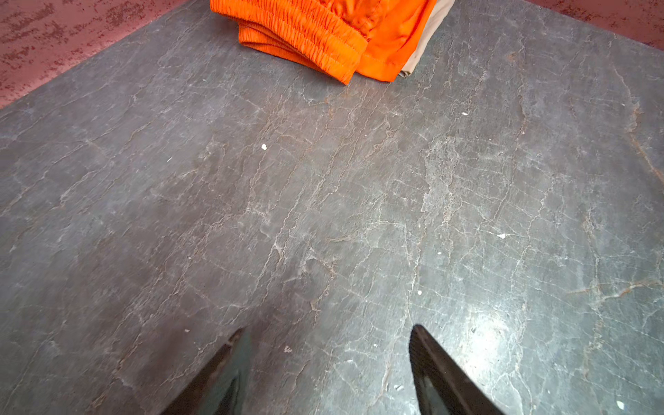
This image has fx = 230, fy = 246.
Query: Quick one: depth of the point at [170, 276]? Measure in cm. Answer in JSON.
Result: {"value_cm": 19.8}
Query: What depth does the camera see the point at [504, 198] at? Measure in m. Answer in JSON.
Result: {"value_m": 0.229}
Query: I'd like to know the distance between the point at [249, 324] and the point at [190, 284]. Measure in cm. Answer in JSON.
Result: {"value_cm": 6.1}
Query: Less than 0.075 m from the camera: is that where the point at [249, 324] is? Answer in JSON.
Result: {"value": false}
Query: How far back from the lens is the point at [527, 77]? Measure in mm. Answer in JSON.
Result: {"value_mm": 299}
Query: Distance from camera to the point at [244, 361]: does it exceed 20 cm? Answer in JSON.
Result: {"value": false}
